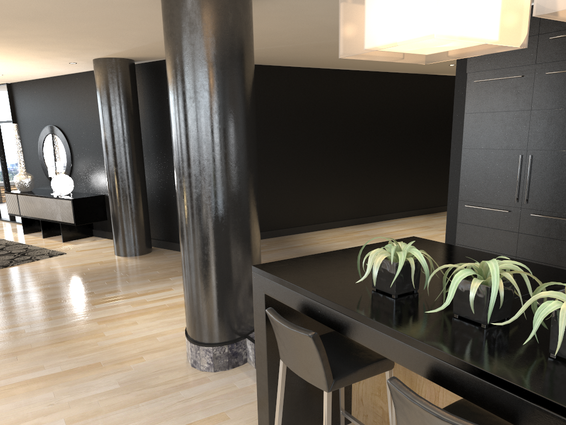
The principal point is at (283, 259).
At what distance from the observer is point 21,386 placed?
3.52 m

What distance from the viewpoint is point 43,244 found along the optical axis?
321 inches

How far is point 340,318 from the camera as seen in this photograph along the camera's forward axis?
194 cm

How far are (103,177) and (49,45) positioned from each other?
288cm

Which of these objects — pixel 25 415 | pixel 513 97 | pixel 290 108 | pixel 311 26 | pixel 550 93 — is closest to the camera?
pixel 25 415

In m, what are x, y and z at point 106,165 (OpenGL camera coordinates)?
(-2.50, 1.33, -6.93)

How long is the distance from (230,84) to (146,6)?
1353mm

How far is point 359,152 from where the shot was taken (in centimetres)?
887

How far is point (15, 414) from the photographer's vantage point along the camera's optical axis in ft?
10.4

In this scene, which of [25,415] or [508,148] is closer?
[25,415]

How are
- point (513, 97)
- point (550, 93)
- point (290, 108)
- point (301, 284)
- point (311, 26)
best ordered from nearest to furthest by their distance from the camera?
point (301, 284) → point (550, 93) → point (513, 97) → point (311, 26) → point (290, 108)

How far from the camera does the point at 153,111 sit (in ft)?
23.4

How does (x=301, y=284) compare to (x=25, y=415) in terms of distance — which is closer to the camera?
(x=301, y=284)

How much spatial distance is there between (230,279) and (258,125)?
15.5 feet

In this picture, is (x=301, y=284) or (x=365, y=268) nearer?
(x=301, y=284)

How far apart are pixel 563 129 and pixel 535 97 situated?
396mm

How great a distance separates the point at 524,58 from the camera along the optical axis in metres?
4.29

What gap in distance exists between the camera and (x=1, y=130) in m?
9.80

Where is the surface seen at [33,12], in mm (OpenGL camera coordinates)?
(-2073, 2048, -4053)

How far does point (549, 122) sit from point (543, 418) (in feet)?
12.2

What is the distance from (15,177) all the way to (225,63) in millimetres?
7202

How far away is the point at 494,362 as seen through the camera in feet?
4.68

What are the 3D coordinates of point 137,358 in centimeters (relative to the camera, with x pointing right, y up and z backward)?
(-117, -79, -392)
